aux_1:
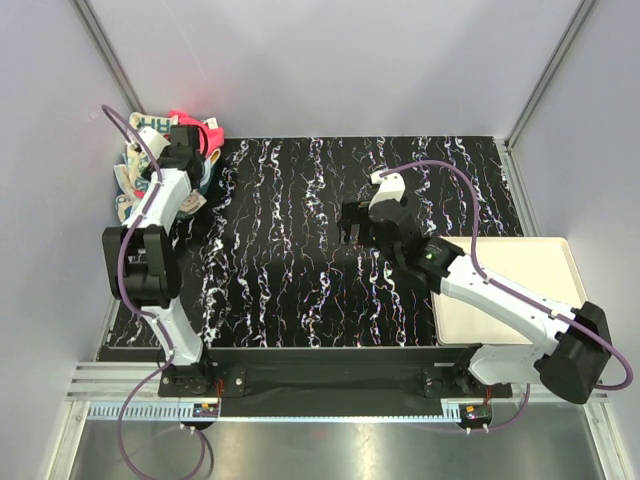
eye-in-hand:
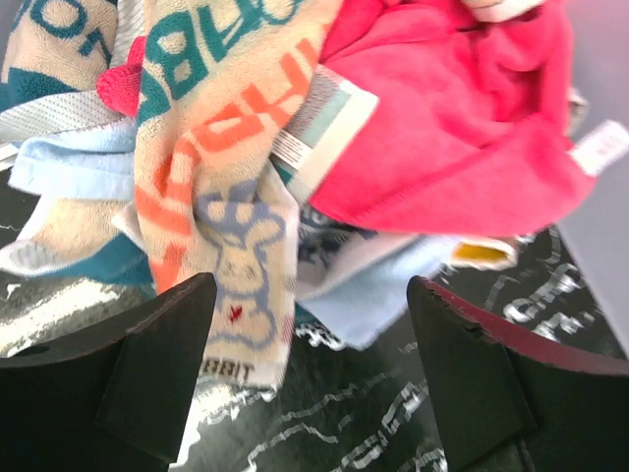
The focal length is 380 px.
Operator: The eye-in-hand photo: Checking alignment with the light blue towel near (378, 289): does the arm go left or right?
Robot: right
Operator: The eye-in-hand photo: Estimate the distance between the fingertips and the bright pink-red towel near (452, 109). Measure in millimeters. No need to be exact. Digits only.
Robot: 182
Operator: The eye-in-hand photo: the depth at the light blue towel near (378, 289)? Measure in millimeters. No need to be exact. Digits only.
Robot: 235
